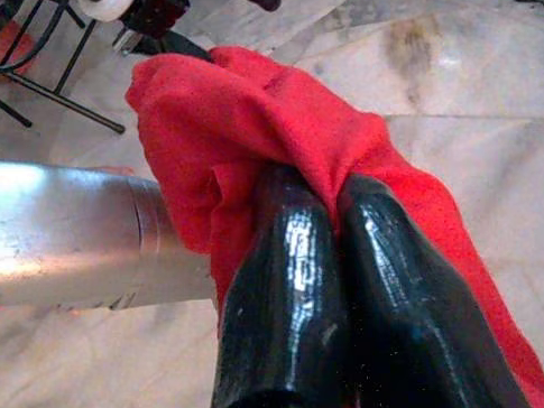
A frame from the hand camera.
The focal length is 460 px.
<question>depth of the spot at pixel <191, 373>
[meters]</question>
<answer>about 0.895 m</answer>
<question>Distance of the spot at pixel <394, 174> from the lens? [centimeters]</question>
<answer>about 10.5 cm</answer>
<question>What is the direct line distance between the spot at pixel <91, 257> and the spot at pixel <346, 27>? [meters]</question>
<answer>about 0.953 m</answer>
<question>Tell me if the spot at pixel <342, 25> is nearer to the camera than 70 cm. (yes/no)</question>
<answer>no</answer>
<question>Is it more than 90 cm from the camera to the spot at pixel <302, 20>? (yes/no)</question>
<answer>yes</answer>
